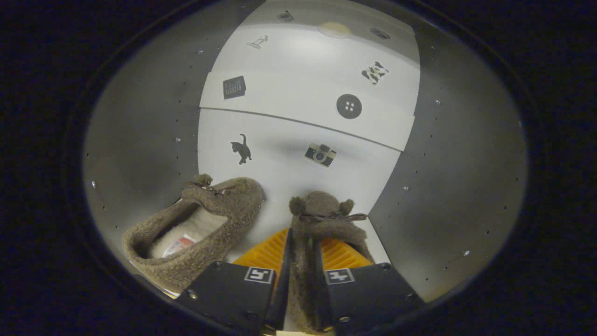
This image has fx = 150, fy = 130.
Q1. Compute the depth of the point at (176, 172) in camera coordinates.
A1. 7.1 inches.

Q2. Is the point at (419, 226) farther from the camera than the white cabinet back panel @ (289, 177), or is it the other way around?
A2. The white cabinet back panel @ (289, 177).

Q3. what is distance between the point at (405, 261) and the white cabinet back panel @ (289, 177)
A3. 9.4 inches.

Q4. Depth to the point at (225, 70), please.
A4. 6.3 inches.

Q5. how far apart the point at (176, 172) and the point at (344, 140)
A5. 11.0 inches.

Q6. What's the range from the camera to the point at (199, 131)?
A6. 8.2 inches.

